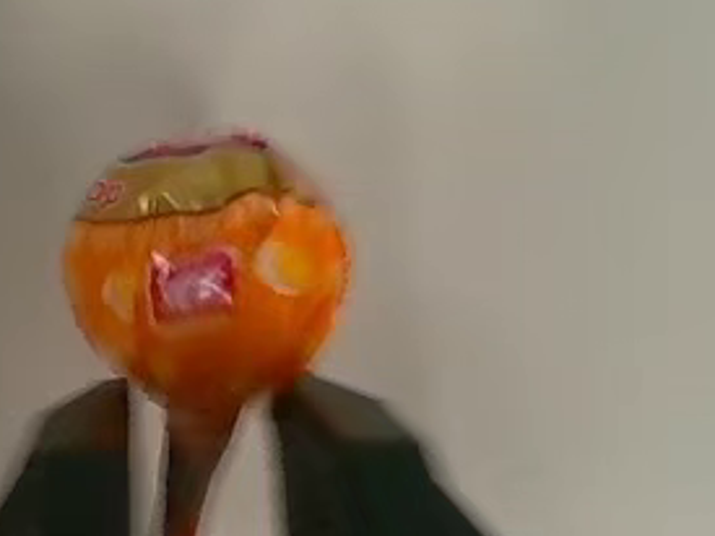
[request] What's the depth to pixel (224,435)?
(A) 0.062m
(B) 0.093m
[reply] B
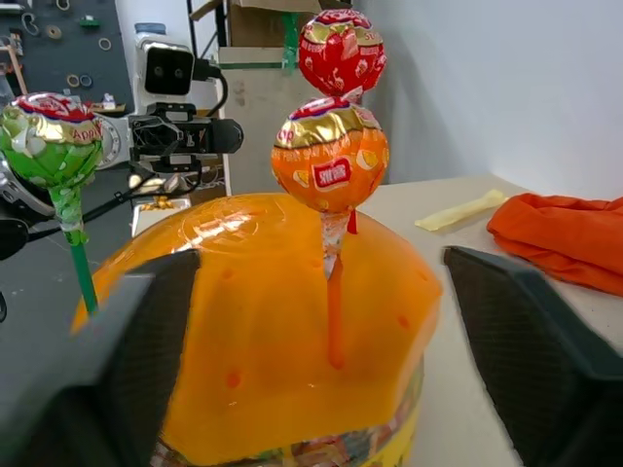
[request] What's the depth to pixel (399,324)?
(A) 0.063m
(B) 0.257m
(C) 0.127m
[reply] C
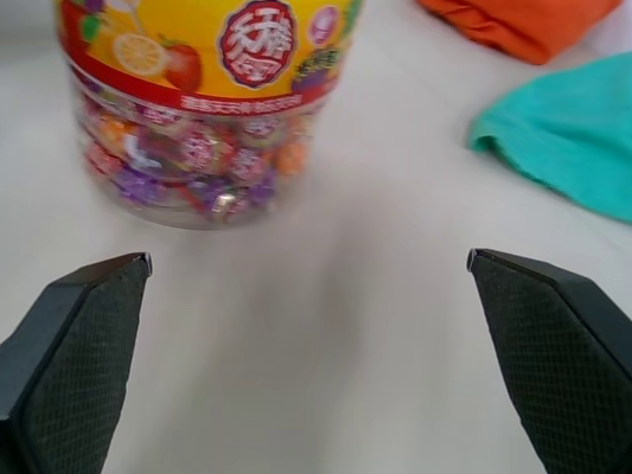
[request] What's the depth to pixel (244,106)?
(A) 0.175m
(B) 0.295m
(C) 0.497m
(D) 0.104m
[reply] A
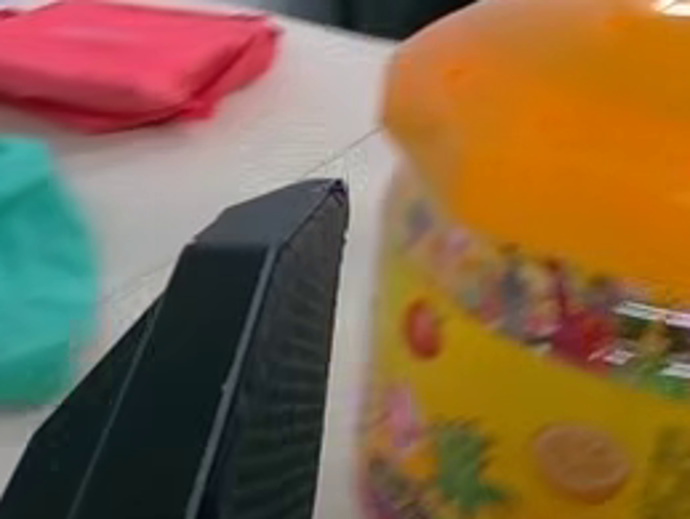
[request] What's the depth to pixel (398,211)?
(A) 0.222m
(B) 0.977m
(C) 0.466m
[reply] A
